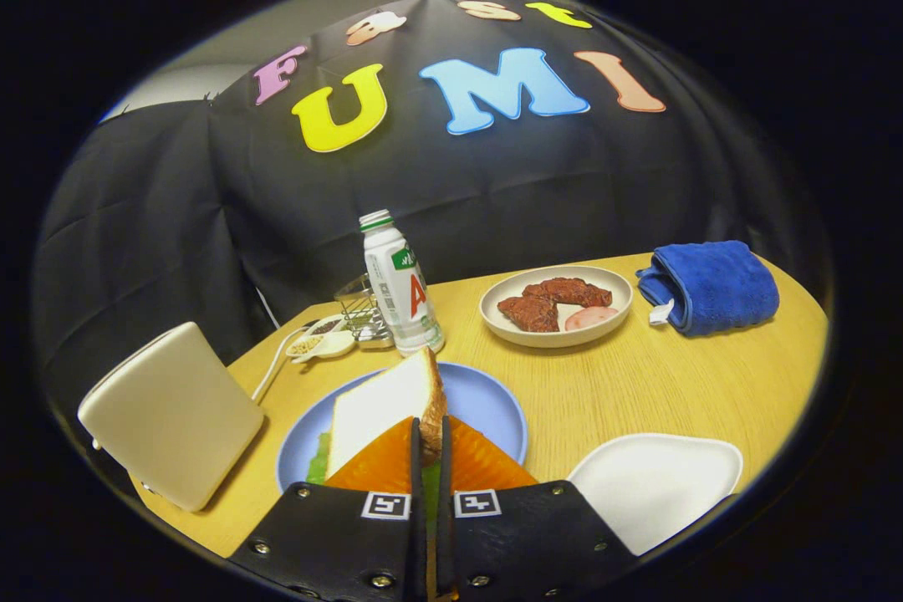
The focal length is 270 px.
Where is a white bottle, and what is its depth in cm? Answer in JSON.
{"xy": [396, 278], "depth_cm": 30.2}
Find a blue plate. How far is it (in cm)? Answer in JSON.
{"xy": [482, 402], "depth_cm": 22.7}
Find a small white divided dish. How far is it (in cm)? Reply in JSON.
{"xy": [597, 277], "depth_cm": 36.6}
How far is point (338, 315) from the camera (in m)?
0.541
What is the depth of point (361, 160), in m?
0.590
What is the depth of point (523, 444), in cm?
15.2
